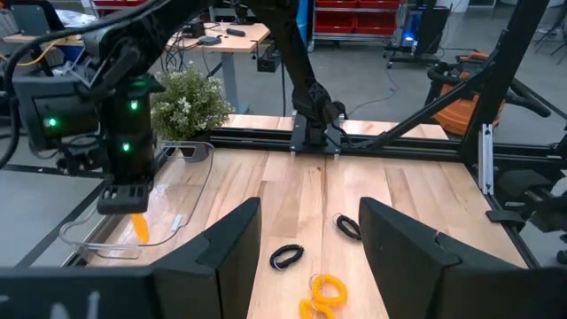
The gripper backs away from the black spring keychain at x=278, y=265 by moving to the right.
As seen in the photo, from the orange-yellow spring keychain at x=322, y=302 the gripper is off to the left.
